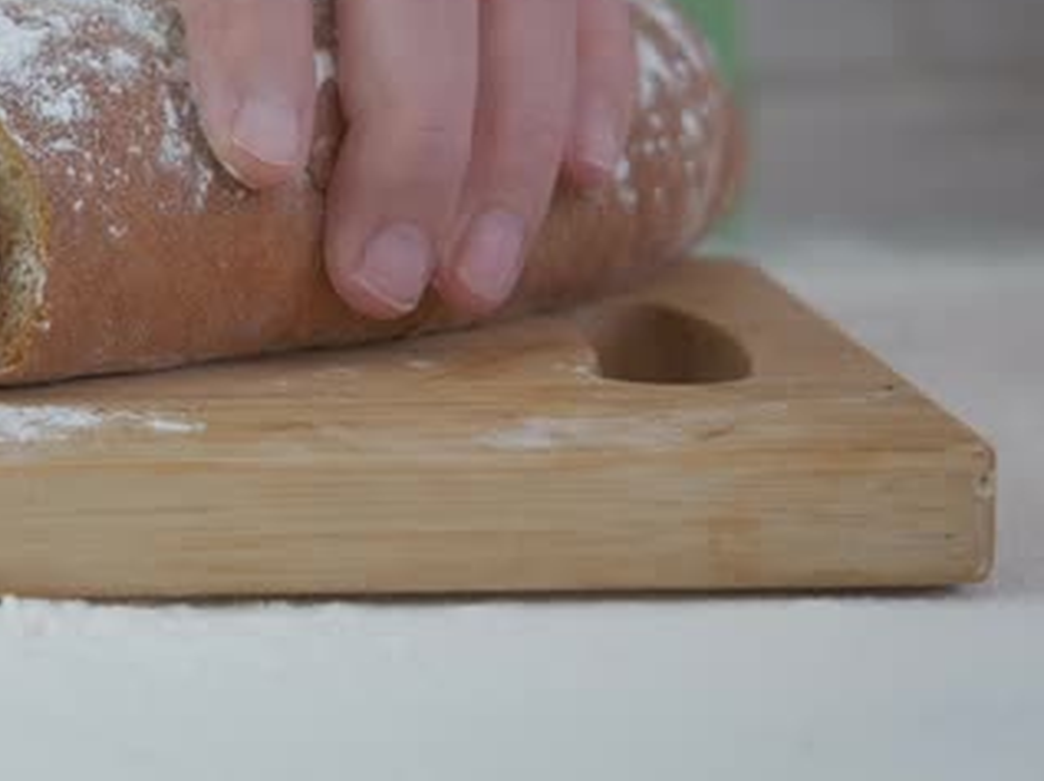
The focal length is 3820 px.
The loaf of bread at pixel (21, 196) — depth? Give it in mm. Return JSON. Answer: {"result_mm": 710}
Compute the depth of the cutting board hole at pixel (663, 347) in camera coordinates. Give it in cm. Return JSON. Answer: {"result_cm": 81.2}
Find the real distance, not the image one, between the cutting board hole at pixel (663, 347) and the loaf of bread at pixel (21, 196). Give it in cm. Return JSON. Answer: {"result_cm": 17.2}
